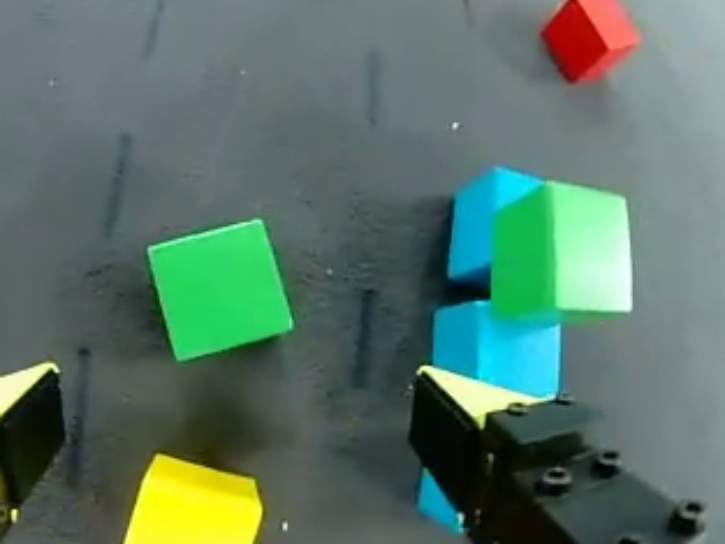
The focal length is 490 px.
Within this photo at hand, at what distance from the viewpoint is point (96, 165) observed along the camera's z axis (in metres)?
0.137

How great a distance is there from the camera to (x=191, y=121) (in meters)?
0.149

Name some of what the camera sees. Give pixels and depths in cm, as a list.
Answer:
- loose green cube (221, 288): 11.5 cm
- yellow cube (191, 526): 10.3 cm

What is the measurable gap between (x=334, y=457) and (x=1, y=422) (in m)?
0.101

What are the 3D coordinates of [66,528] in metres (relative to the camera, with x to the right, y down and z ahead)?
(-0.084, 0.086, 0.117)

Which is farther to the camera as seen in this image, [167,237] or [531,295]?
[167,237]

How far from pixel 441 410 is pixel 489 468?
0.022 metres

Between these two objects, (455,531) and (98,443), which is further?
(455,531)

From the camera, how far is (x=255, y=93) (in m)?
0.157

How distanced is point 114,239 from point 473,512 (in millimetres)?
124

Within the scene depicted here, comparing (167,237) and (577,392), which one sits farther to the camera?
(577,392)

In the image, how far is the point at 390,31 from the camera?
7.00 inches

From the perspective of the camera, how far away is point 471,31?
7.48 inches

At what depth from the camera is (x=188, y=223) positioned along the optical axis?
0.471 ft

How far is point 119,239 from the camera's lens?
0.136 m

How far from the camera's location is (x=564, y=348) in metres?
0.176

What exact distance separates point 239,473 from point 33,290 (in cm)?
8.5

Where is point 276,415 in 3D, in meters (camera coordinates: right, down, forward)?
(-0.024, 0.044, 0.143)
